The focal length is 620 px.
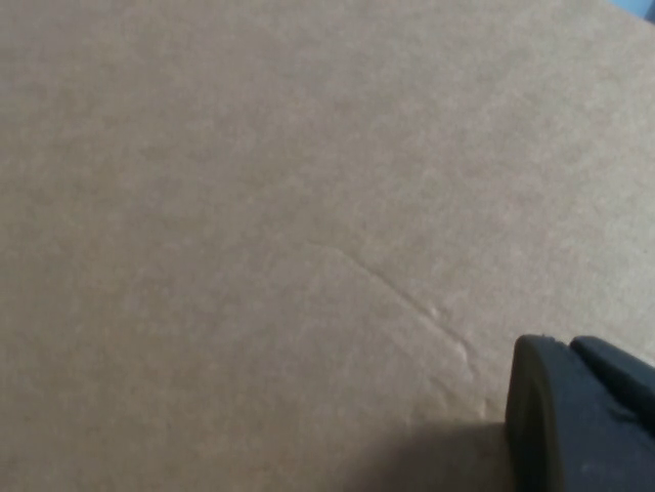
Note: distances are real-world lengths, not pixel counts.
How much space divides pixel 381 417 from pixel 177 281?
0.168 feet

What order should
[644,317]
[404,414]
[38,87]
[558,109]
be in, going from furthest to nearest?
[558,109]
[38,87]
[644,317]
[404,414]

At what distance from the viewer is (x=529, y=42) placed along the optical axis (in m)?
0.209

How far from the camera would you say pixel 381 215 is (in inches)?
6.00

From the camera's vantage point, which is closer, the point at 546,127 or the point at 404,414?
the point at 404,414

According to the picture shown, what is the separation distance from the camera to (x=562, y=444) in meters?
0.080

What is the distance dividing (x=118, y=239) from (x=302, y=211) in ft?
0.140

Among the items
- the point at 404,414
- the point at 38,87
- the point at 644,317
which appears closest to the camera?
the point at 404,414

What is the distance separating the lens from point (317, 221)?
0.488 ft

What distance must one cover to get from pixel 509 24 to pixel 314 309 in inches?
5.47

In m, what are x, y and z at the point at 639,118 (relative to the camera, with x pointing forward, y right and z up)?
(0.190, 0.096, 0.041)

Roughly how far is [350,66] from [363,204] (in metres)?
0.057

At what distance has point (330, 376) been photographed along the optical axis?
123mm

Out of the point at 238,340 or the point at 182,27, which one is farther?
the point at 182,27

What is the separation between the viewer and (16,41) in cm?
17.8

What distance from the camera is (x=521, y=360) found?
11.1 centimetres

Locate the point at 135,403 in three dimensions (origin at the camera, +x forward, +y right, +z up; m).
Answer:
(0.115, -0.034, -0.027)

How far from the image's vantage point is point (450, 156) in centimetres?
16.9

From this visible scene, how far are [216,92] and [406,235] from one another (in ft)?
0.227

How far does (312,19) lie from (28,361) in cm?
13.8

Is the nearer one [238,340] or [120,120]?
[238,340]

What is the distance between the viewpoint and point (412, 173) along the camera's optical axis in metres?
0.163

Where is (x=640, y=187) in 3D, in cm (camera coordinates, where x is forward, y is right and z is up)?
(17.0, 8.7, 1.8)
